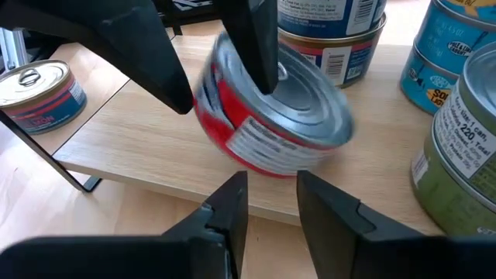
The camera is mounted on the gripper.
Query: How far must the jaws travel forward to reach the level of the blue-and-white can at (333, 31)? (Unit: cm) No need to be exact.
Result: 8 centimeters.
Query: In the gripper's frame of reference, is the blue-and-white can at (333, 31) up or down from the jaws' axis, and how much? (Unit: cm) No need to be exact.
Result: Up 6 centimeters.
